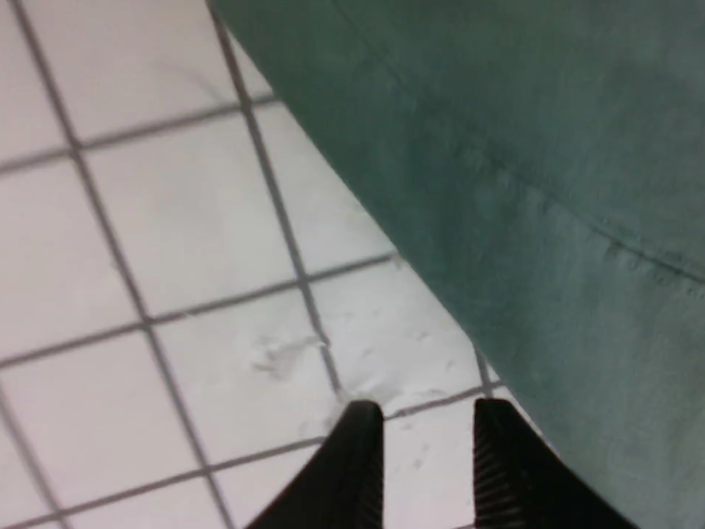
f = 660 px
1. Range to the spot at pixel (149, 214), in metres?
0.169 m.
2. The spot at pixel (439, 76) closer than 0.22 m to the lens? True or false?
True.
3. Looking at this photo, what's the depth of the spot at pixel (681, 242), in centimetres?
18.0 cm.
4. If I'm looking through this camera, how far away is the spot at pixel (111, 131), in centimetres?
16.3 cm.
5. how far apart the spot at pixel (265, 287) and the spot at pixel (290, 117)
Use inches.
1.7 in.
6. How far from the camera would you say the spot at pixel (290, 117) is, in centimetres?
16.5 cm.
